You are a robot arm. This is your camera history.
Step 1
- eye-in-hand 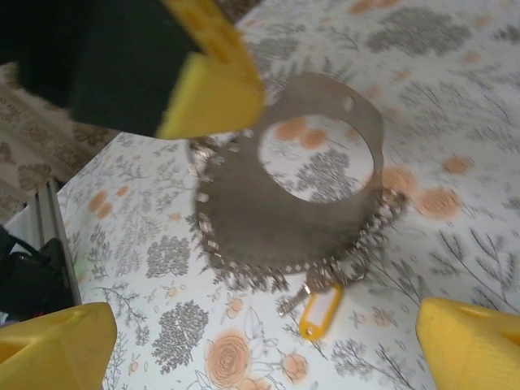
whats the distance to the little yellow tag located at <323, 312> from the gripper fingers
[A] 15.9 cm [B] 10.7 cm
A
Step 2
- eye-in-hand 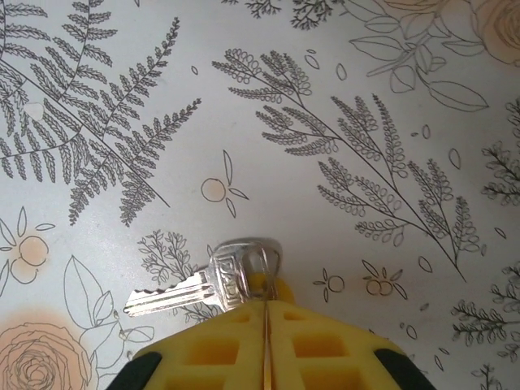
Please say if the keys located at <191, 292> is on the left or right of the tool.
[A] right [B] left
B
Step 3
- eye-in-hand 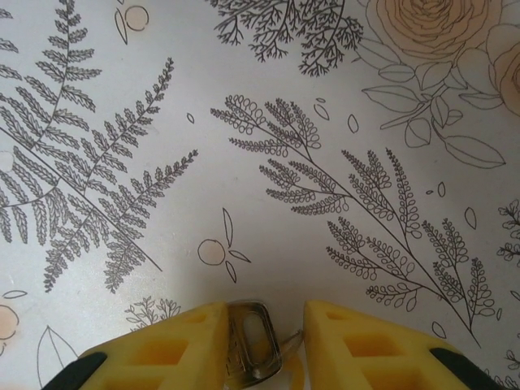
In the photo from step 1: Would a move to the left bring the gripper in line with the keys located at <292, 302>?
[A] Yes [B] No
B
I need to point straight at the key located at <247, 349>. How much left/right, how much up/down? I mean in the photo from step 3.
left 0.6 cm and down 1.2 cm
